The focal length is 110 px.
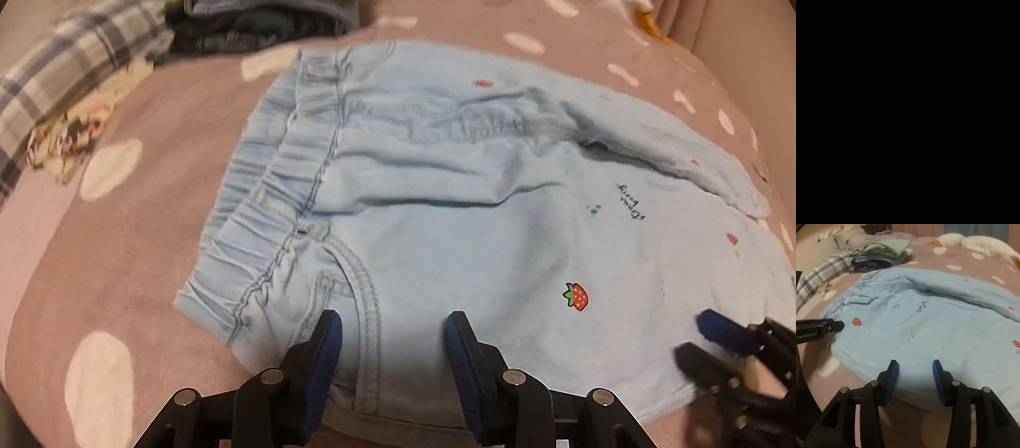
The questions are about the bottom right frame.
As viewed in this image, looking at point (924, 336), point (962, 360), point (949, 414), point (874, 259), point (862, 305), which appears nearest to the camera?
point (949, 414)

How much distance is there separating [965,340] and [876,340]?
0.398 ft

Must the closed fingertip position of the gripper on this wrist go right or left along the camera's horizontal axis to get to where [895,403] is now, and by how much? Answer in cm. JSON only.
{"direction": "left", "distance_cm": 2.7}

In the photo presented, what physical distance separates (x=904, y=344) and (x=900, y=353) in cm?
1.3

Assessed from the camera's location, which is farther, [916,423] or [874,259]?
[874,259]

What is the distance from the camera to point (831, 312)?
0.681 ft

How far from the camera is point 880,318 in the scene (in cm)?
17.3

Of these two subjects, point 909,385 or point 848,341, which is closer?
point 909,385

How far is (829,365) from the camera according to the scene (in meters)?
0.136

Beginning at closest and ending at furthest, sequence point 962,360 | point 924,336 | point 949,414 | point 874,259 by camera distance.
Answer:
point 949,414 → point 962,360 → point 924,336 → point 874,259

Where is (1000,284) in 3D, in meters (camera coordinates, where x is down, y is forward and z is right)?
(-0.205, 0.252, 0.350)

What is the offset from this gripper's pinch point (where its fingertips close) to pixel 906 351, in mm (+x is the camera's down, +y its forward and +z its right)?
(-19, 2, -14)

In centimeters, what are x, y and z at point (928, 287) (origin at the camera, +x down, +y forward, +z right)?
(-9.7, 19.2, 3.8)

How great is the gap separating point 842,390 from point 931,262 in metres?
0.513

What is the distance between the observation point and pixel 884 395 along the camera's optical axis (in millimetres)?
69

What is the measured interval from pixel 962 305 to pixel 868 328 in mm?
162

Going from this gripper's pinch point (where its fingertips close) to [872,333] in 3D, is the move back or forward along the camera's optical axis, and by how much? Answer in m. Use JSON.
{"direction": "forward", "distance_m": 0.027}

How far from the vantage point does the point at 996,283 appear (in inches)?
10.03

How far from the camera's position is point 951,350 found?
121 mm

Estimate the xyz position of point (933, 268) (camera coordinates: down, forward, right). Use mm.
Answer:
(-255, 334, 89)

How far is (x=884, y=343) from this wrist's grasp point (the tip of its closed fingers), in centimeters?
5.3

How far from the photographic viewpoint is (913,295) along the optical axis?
7.70 inches

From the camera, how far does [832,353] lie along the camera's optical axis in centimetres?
14.7

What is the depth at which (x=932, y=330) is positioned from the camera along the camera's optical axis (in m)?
0.142

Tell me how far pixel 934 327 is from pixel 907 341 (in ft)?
0.139

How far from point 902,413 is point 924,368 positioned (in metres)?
0.058

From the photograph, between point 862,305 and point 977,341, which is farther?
point 862,305
